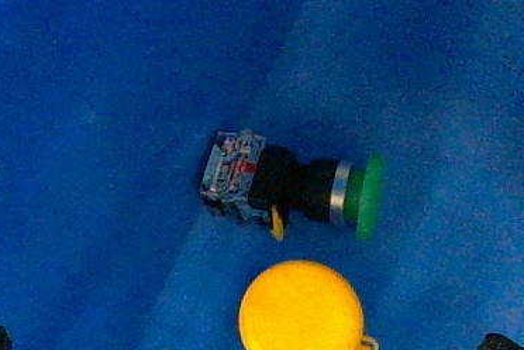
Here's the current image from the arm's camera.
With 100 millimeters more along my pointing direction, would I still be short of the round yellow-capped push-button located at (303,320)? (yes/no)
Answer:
no
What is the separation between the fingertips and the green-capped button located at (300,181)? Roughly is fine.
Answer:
Around 16 centimeters, I'd say.
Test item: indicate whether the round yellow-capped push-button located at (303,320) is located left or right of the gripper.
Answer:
Hmm, right.
